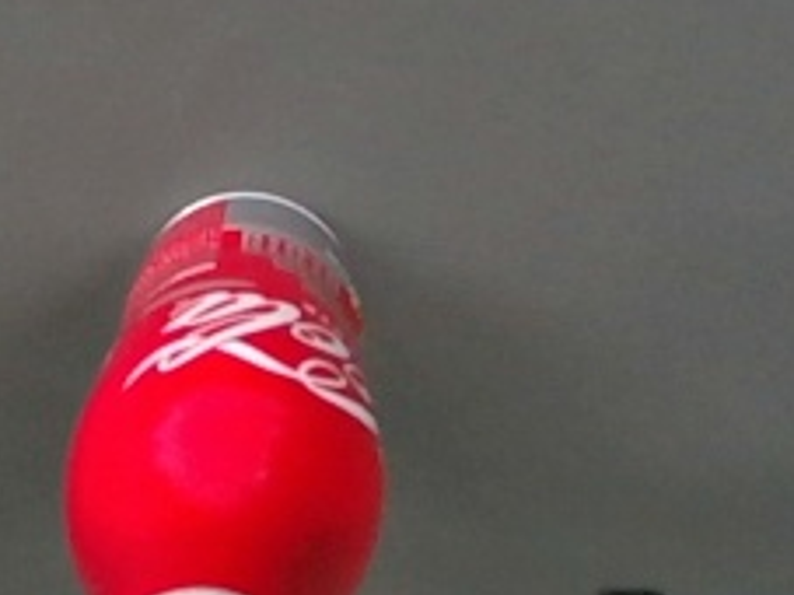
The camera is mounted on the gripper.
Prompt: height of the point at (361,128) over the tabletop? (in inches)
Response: 0.0

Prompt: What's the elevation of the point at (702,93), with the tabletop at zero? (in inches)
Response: 0.0

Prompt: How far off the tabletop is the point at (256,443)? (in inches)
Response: 5.2

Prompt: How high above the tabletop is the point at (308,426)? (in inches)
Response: 5.0

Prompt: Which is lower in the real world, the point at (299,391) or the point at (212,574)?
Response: point at (299,391)

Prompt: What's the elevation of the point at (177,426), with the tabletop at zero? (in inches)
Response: 5.0

